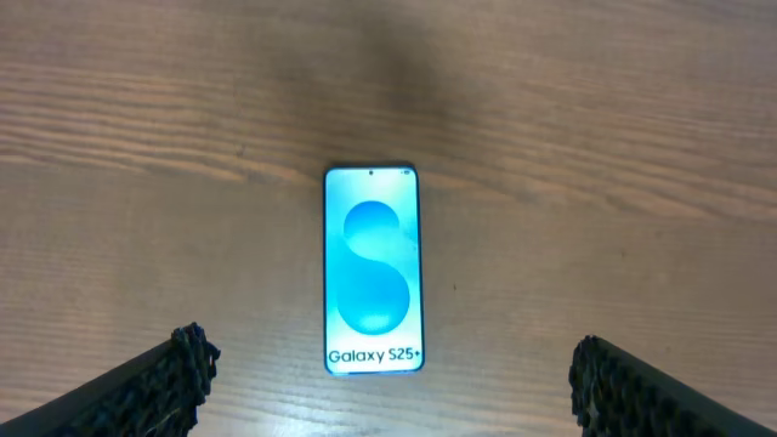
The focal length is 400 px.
the phone horizontal side vs hand:
Left.
jaw tips to the phone forward along the gripper's pointing direction:
173 millimetres.
